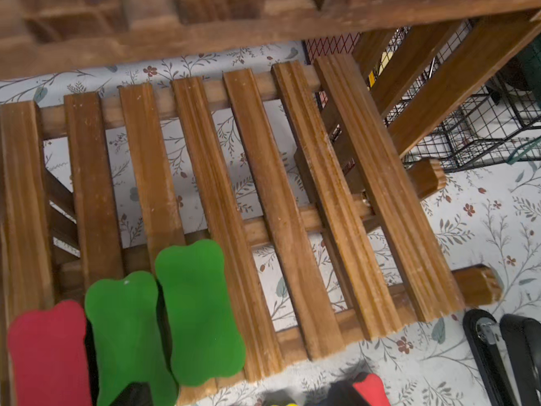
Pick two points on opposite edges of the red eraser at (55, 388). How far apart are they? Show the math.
True span: about 3.4 cm
Edges: (15, 390), (90, 388)
Apparent span = sqrt((90 - 15)^2 + (390 - 388)^2) = 75 px
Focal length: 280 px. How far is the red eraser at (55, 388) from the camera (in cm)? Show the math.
Depth = focal length * true span / apparent span = 280 * 3.4 / 75 = 12.7 cm
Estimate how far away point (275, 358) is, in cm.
16.6
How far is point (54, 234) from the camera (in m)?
0.18
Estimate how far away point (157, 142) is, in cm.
19.5
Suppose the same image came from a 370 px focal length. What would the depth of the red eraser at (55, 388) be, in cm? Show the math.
Depth = focal length * true span / apparent span = 370 * 3.4 / 75 = 16.8 cm
